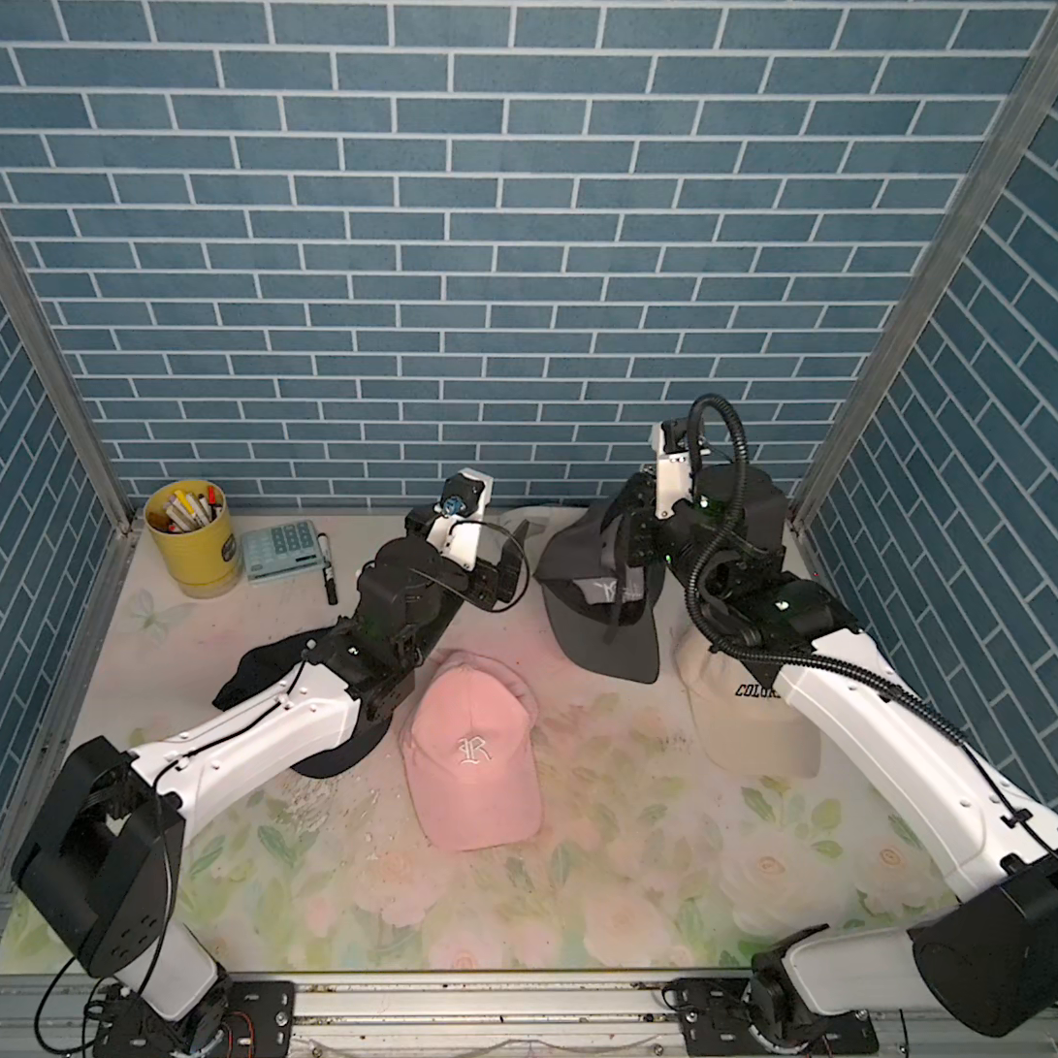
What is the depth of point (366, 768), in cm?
93.3
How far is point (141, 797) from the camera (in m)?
0.467
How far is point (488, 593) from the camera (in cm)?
71.0
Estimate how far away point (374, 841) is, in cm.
87.6
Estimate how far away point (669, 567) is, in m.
0.648
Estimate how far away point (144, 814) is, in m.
0.437
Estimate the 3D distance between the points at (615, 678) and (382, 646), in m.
0.422
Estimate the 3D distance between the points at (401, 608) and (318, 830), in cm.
42.6
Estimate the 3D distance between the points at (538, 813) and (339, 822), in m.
0.249
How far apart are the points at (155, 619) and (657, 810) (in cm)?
77.0
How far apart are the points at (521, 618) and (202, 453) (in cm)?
58.7
